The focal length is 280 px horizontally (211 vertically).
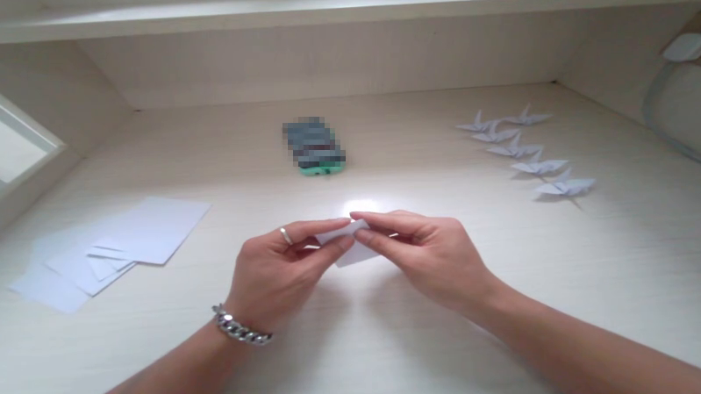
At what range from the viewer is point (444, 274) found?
21.2 centimetres

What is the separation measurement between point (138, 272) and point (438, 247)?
30.9 centimetres

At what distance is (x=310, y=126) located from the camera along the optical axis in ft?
1.580

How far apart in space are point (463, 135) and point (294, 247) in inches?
14.54

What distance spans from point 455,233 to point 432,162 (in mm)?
232

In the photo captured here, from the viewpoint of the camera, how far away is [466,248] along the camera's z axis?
219 mm

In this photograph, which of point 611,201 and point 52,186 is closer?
point 611,201

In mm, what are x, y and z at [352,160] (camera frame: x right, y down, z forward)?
(3, -79, 433)

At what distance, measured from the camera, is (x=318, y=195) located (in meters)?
0.382

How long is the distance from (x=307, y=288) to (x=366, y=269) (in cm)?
9.3

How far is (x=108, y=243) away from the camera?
0.324 meters

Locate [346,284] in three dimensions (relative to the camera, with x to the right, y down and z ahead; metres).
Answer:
(-0.004, 0.115, 0.292)

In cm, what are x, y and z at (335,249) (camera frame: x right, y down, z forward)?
(-1.3, 5.9, 24.2)

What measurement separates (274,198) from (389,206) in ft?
0.511

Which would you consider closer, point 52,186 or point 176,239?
point 176,239

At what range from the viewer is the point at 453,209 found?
0.365 metres

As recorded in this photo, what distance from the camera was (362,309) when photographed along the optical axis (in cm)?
27.5

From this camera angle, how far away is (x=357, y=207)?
0.369 meters

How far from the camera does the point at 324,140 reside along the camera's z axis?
465 millimetres

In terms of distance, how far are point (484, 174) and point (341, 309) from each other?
0.301 metres
